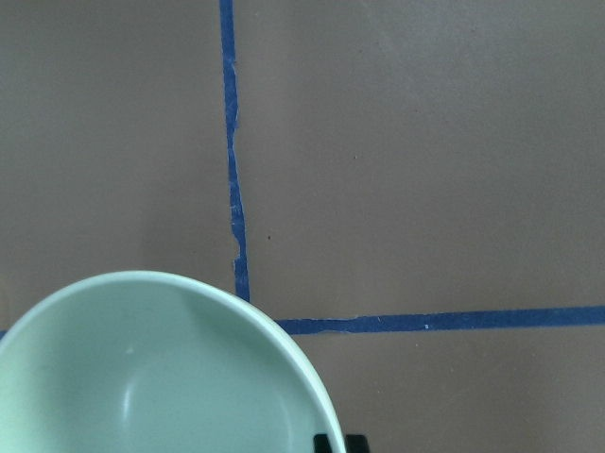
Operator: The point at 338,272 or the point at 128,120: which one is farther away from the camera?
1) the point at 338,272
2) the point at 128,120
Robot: 2
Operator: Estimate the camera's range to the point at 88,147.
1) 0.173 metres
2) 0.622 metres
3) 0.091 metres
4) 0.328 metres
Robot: 4
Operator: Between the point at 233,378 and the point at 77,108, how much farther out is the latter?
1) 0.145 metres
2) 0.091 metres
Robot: 1
